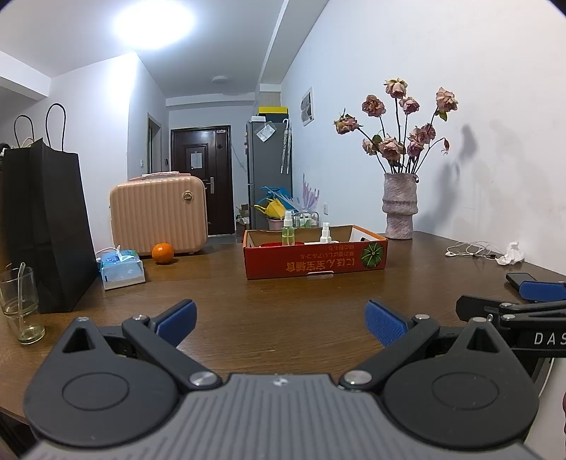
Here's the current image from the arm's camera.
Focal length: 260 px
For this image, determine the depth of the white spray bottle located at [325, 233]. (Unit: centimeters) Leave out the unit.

64.2

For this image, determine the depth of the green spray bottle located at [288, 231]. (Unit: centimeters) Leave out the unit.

66.0

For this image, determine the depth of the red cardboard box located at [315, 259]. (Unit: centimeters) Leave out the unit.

54.5

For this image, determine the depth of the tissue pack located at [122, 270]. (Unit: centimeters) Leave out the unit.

48.6

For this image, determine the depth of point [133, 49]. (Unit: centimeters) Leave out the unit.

211.5

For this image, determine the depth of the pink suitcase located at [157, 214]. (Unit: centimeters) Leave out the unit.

69.7

